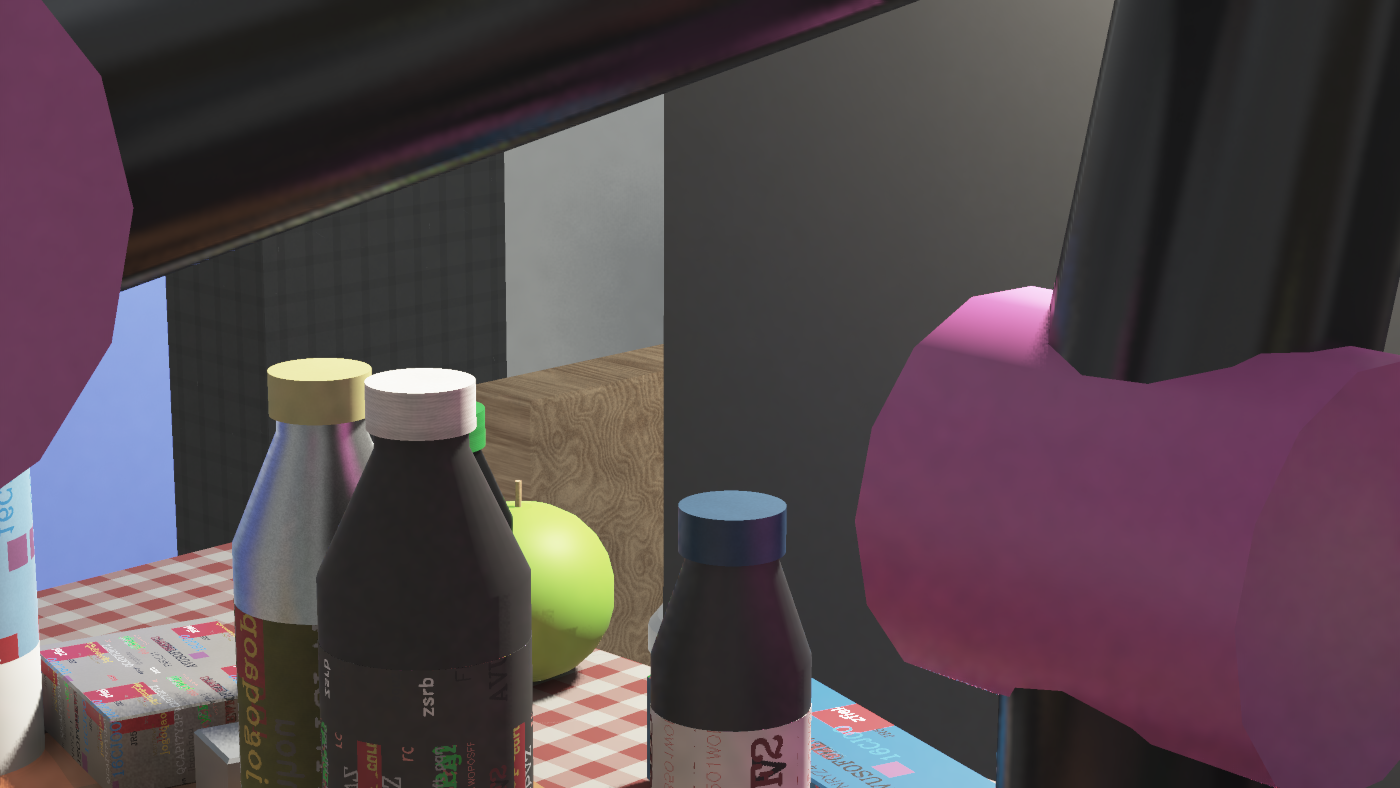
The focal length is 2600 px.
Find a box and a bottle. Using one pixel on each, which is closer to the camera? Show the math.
Box: pixel (140, 699), depth: about 89.3 cm
Bottle: pixel (731, 654), depth: about 70.7 cm
Comparison: 70.7 < 89.3
Answer: bottle
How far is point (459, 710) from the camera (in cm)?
69.7
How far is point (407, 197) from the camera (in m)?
3.077
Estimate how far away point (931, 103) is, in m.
1.229
